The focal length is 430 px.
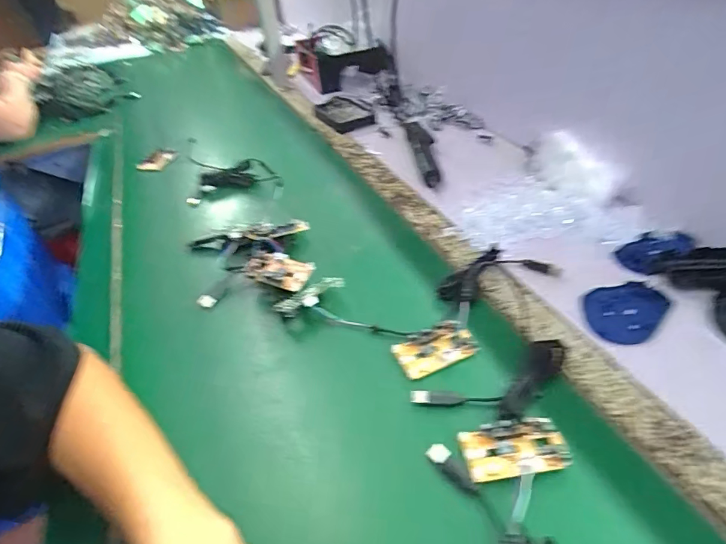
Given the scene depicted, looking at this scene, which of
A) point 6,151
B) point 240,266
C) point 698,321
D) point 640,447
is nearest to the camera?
point 640,447

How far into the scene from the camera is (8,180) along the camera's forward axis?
47.02 inches

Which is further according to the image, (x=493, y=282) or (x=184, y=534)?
(x=493, y=282)

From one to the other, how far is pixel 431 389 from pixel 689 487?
0.209 meters

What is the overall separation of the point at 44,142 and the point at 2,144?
0.325ft

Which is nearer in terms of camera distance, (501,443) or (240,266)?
(501,443)

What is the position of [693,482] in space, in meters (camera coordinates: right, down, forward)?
(0.256, 0.163, 0.334)

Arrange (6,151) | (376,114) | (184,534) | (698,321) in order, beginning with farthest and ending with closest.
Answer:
(6,151) → (376,114) → (698,321) → (184,534)

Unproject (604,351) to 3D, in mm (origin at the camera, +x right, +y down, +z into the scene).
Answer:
(243, 80, 433)

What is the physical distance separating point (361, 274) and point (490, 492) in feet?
1.068

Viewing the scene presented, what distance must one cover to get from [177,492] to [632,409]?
0.381 metres

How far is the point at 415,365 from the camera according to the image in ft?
1.418

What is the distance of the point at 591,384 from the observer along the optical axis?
1.321 ft

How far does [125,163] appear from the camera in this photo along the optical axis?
897 mm

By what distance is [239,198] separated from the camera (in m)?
0.778

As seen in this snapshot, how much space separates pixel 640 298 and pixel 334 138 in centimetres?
65.2

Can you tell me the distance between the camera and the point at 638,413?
0.378 meters

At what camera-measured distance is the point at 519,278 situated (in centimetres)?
51.7

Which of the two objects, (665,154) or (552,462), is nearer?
(552,462)

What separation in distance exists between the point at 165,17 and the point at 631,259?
95.21 inches

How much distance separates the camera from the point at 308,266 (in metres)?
0.536

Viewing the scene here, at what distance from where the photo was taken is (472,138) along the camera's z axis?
2.801ft

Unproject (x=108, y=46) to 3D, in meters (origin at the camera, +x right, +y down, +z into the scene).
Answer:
(-1.313, -1.168, 2.192)
